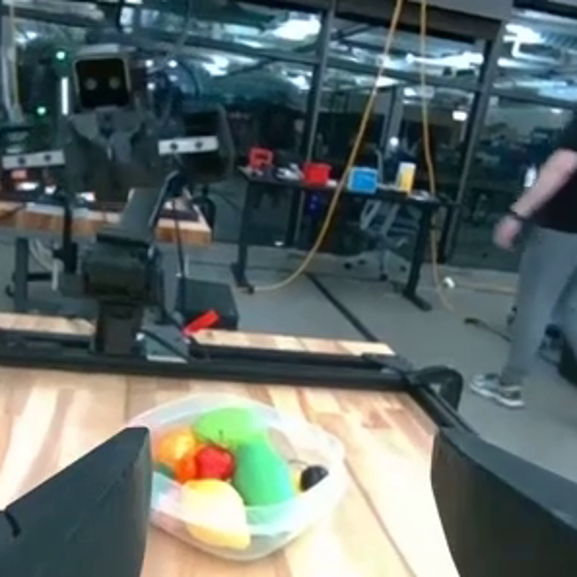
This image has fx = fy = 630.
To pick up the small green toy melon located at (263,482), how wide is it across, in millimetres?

42

